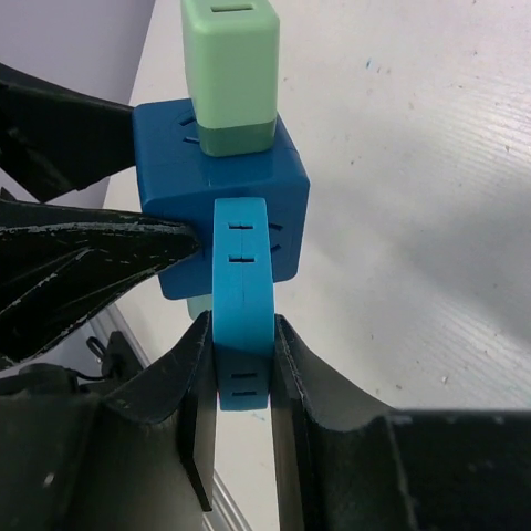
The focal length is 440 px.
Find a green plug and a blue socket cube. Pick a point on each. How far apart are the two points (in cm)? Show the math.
Green plug: at (231, 35), depth ≈ 12.1 cm
Blue socket cube: at (181, 181), depth ≈ 14.6 cm
Difference across the image ≈ 4.0 cm
Depth difference = 14.6 - 12.1 = 2.5 cm
Straight-line distance = sqrt(difference across the image^2 + depth difference^2) = sqrt(4.0^2 + 2.5^2) = 4.7 cm
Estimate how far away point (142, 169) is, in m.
0.15
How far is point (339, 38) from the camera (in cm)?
29.9
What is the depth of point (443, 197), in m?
0.24
